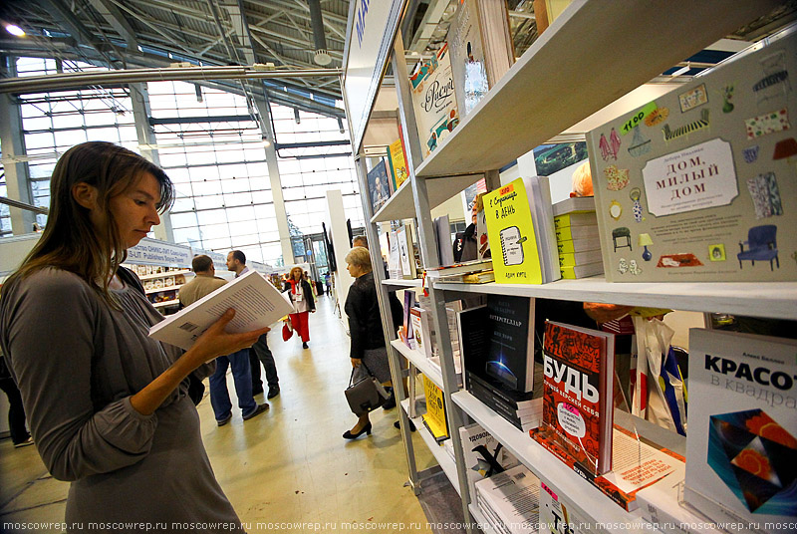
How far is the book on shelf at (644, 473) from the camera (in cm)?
69.2
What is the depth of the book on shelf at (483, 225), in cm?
121.0
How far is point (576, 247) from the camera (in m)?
0.750
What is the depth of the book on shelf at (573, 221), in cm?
75.3
